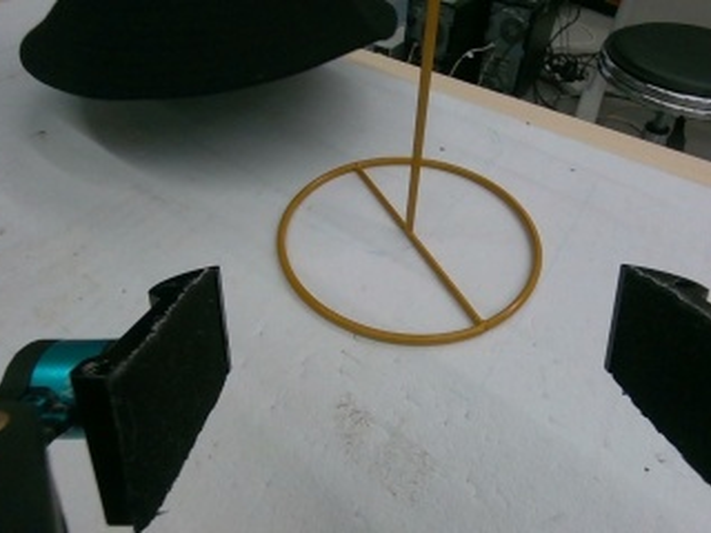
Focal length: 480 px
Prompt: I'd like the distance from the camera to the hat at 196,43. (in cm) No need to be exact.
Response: It's about 30 cm away.

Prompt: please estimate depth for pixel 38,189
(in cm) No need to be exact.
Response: I'd estimate 32 cm.

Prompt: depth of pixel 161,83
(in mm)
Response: Somewhere near 301 mm.

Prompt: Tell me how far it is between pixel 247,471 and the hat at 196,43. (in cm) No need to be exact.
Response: About 25 cm apart.

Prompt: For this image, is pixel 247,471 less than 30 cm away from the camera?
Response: yes

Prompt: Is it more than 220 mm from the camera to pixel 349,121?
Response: yes

